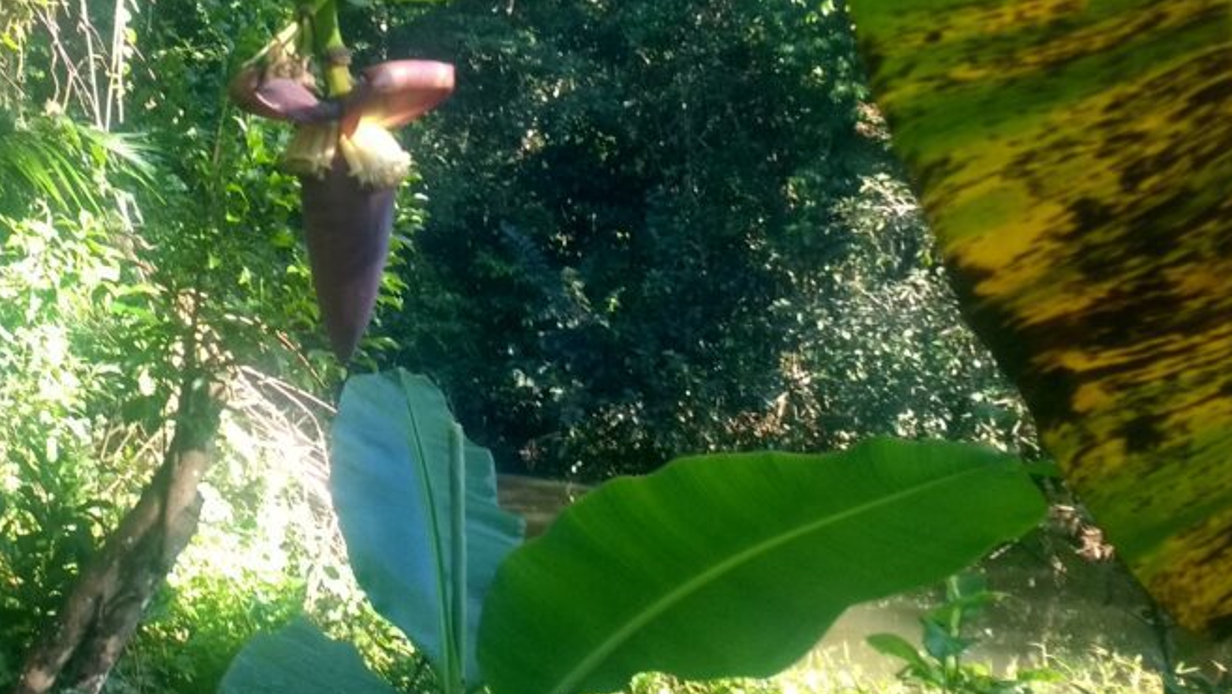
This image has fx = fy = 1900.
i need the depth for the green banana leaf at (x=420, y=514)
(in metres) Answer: About 1.843 m from the camera.
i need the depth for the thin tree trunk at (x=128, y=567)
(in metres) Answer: About 3.486 m from the camera.
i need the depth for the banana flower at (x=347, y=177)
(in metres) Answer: About 1.752 m from the camera.
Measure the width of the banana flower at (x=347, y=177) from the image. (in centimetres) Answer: Around 10.8 cm across.
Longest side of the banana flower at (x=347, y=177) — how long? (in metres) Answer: About 0.270 m, I think.
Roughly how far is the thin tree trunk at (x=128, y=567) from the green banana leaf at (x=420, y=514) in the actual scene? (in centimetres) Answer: That's roughly 176.0 cm.
